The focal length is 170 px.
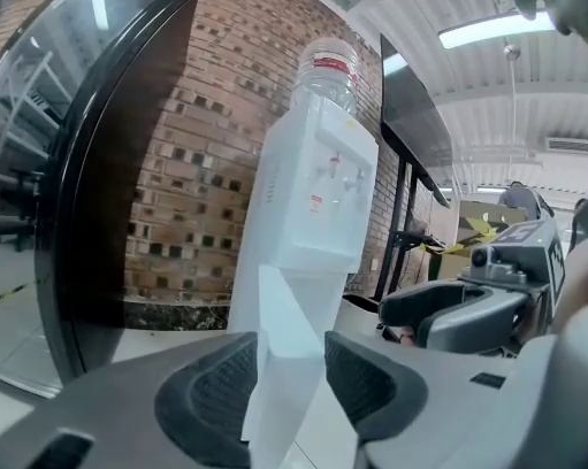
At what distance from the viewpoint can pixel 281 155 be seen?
453 millimetres

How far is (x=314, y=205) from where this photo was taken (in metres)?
0.446

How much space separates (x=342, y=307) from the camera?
0.799 meters

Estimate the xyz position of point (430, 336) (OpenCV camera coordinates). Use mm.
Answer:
(77, 56, 73)

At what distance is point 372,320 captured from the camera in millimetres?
695

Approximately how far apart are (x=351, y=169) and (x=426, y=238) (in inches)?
23.12

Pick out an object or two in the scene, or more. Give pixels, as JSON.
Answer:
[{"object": "clear water bottle", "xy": [328, 68]}]

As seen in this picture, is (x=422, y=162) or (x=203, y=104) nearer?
(x=203, y=104)

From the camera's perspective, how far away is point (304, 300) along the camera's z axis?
48.5 centimetres

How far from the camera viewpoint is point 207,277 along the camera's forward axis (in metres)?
0.660

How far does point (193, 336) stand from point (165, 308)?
168 mm

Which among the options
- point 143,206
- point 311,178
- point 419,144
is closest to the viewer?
point 311,178

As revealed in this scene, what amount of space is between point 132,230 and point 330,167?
2.268ft

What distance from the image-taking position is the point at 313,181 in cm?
43.4

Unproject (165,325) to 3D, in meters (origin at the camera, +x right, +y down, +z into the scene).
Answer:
(-0.528, 0.368, 0.556)

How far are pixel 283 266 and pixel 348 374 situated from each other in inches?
12.42

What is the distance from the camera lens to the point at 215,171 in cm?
64.1

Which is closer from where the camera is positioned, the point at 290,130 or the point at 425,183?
the point at 290,130
